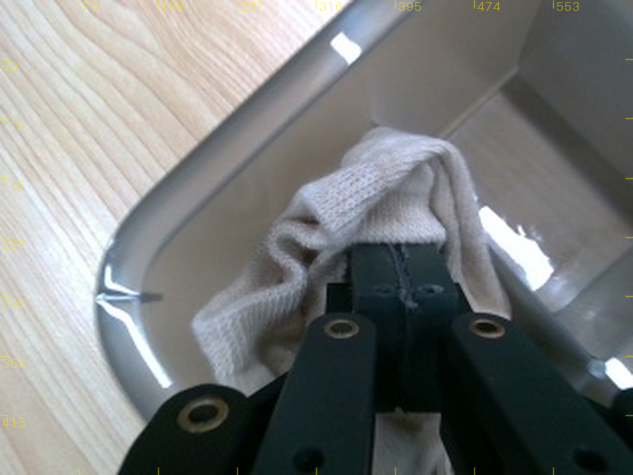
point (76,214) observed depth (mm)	176
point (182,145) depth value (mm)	169
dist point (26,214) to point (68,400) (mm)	75
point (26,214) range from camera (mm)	181
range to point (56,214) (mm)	178
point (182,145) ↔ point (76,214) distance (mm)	51
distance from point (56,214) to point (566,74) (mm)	190
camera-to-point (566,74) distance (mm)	122
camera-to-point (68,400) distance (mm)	170
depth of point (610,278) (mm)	127
